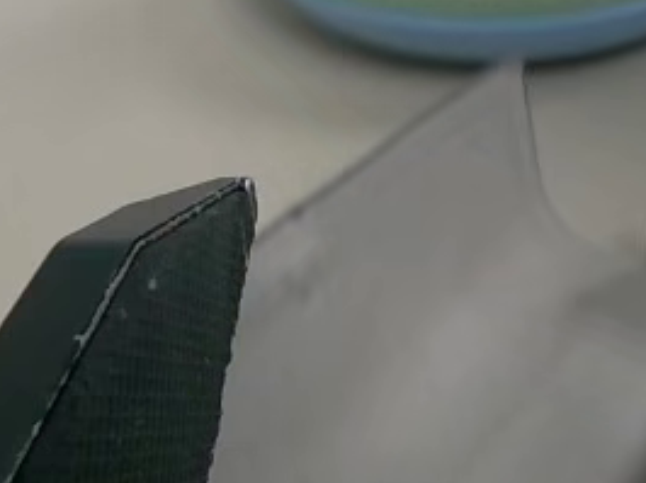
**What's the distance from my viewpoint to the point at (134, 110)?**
32 centimetres.

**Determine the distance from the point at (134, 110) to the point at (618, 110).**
15 centimetres.

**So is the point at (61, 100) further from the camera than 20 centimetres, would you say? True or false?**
True.

